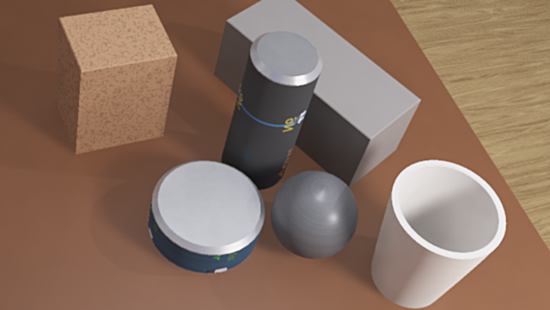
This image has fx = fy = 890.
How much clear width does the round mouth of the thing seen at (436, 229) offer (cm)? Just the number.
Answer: 7.5
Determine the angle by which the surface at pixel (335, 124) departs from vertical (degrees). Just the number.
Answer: 0
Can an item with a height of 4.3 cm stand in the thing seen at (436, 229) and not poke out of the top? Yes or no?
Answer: yes
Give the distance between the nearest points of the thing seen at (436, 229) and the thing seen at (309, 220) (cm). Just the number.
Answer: 1.8
